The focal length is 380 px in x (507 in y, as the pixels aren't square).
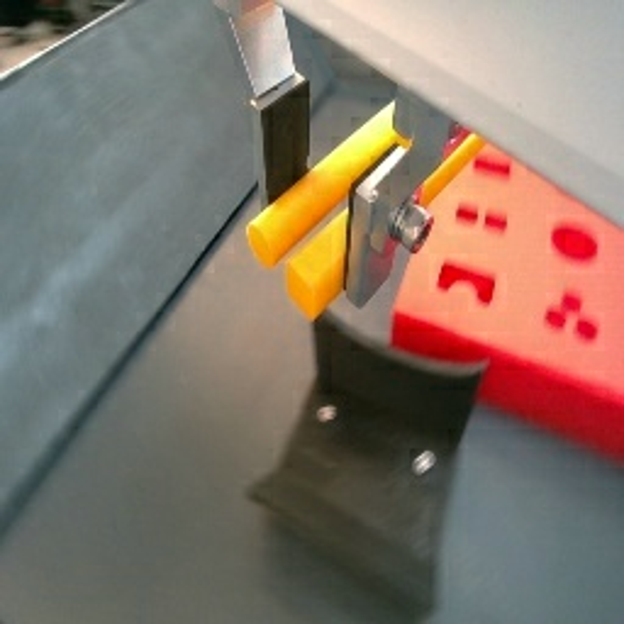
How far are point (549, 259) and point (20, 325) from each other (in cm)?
43.7

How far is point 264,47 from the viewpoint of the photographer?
12.1 centimetres

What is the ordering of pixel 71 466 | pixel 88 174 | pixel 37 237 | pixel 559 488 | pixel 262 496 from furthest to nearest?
1. pixel 88 174
2. pixel 37 237
3. pixel 71 466
4. pixel 559 488
5. pixel 262 496

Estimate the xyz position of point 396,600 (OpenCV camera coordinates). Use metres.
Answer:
(0.058, 0.137, 0.238)

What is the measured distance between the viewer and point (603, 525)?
9.89 inches

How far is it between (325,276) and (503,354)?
0.192 metres

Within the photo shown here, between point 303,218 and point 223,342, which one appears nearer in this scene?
point 303,218

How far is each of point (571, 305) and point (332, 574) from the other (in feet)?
0.771

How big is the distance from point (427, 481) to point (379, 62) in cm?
24.3

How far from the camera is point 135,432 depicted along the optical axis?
0.315 metres

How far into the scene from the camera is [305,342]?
13.79 inches

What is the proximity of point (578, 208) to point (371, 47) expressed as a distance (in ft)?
1.166

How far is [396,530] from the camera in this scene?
25.4 centimetres

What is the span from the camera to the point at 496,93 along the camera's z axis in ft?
0.206

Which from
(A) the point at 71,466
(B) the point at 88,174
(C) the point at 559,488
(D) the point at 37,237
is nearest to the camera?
(C) the point at 559,488

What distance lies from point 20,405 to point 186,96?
303 millimetres

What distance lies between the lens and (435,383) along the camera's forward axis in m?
0.259

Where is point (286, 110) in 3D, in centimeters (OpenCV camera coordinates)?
(-0.6, -5.3, 13.3)

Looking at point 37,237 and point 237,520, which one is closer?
point 237,520

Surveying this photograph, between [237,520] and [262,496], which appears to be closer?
[262,496]

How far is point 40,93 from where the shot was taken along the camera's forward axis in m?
0.355

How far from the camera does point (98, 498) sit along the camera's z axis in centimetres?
28.8

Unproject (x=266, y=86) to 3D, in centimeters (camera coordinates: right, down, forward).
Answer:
(-1.3, -5.7, 12.8)
